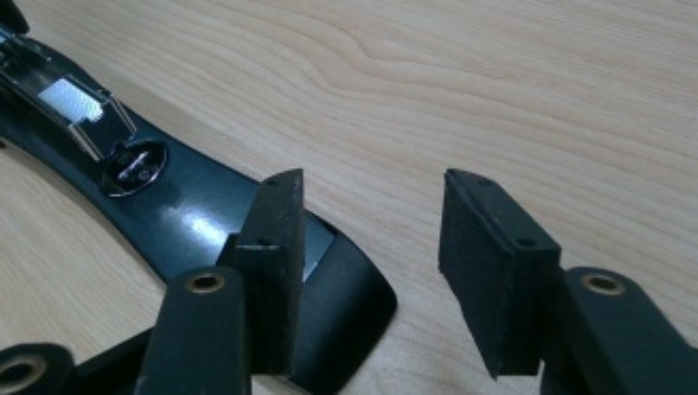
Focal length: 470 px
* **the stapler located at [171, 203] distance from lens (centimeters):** 16.4
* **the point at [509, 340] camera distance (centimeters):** 7.6
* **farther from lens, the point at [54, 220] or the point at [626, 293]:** point at [54, 220]
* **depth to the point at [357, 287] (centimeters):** 14.1
